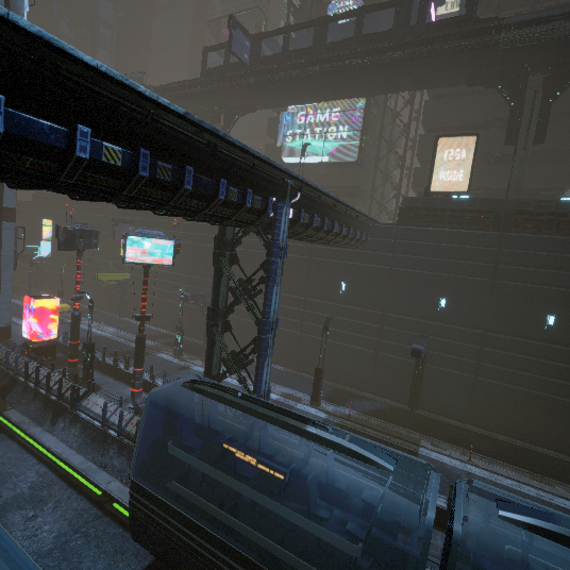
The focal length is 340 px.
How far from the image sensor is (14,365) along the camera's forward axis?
20.5 m

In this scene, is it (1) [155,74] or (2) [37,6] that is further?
(2) [37,6]

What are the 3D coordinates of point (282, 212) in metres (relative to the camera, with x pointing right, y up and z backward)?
(-0.13, 2.76, -12.82)

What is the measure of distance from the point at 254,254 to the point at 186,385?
19.2 meters

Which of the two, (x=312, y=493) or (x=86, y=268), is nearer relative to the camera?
(x=312, y=493)

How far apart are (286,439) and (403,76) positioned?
85.7ft

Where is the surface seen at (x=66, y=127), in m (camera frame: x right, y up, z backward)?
(-3.96, 2.86, -5.95)

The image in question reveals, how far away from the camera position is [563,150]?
94.4ft

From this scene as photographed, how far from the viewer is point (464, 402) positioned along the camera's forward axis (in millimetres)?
22084

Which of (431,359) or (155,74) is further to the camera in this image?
(155,74)

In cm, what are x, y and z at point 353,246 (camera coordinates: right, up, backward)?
(446, 257, -2265)

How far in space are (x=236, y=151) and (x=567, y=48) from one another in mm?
23509

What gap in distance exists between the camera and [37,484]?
1335cm

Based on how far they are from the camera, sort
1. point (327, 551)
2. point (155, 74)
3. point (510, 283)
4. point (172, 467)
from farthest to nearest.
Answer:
point (155, 74)
point (510, 283)
point (172, 467)
point (327, 551)

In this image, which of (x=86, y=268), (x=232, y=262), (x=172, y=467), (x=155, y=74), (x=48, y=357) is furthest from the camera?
(x=155, y=74)

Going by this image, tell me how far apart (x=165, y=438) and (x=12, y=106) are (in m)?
9.22

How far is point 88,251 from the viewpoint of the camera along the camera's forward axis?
40.0 m

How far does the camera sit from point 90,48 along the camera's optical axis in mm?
57246

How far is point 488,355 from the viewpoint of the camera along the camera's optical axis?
21188 millimetres

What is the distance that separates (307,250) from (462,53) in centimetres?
1600

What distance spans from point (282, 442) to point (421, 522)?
6152mm

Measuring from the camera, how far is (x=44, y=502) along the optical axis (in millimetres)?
12536

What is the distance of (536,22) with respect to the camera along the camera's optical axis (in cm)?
2011
